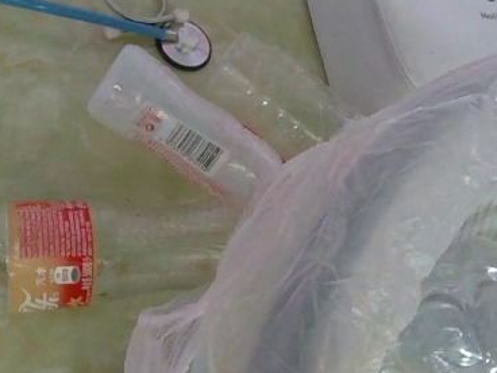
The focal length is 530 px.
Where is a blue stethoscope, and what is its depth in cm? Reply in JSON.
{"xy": [184, 45], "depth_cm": 41.5}
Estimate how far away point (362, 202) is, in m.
0.080
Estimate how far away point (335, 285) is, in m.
0.075
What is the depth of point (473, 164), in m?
0.084
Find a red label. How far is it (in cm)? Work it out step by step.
Position in the image: (51, 239)
Endpoints: (51, 203), (51, 308)
Apparent size = 308 - 203 = 105 px
True size: about 5.9 cm
Depth = focal length * true size / apparent size = 530 * 5.9 / 105 = 29.8 cm
